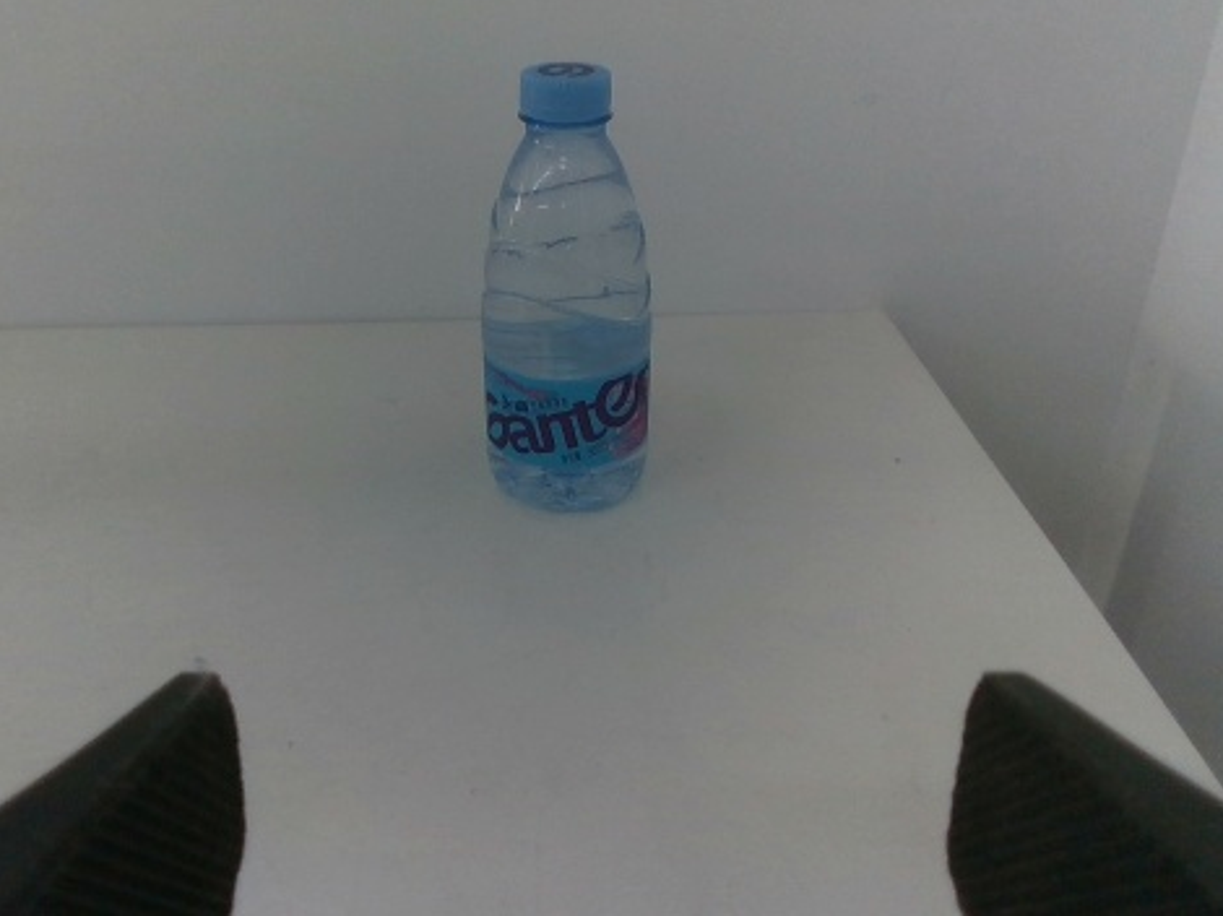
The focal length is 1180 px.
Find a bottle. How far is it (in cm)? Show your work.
Location: (568, 282)
Endpoints: (565, 63), (565, 508)
Span in the image = 508 - 63 = 445 px
Real span ~ 16.4 cm
Depth = focal length * real span / span in the image = 1180 * 16.4 / 445 = 43.5 cm
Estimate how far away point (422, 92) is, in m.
0.57
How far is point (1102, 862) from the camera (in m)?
0.09
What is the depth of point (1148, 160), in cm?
59.8
